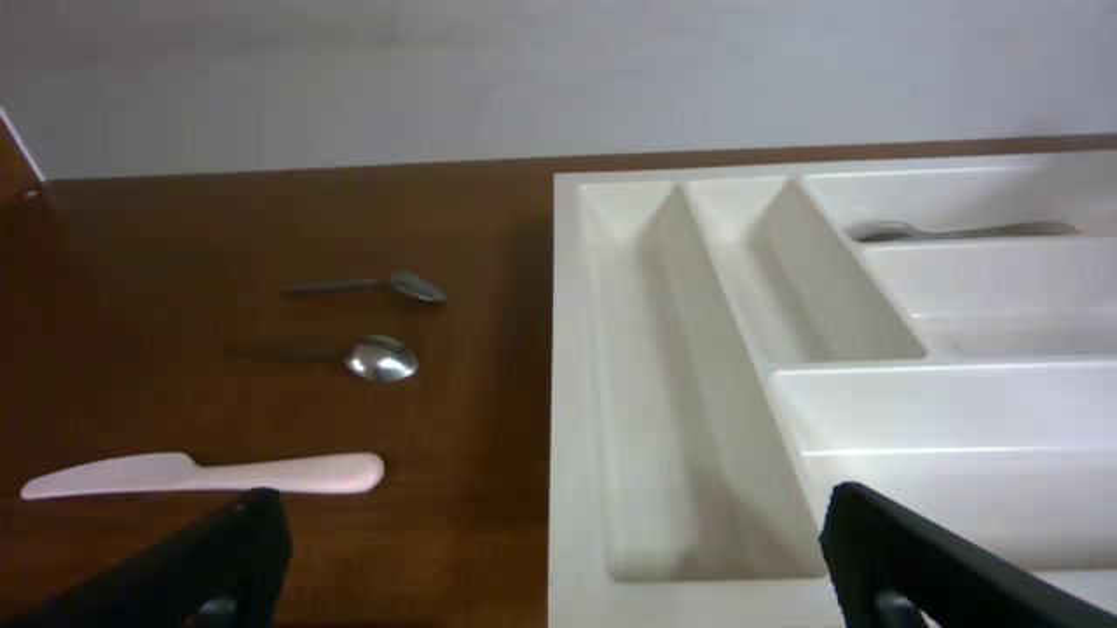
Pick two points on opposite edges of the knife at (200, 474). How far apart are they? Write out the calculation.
Physical size ~ 17.5 cm
Edges: (38, 477), (382, 471)
Apparent size = sqrt((382 - 38)**2 + (477 - 471)**2) = 344 px
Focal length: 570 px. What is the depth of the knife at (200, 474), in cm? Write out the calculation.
Depth = focal length * physical size / apparent size = 570 * 17.5 / 344 = 29.0 cm
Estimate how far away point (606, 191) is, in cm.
40.9
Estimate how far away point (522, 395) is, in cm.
31.4
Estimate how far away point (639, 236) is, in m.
0.423
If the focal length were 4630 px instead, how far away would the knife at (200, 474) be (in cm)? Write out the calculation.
Depth = focal length * physical size / apparent size = 4630 * 17.5 / 344 = 235.5 cm
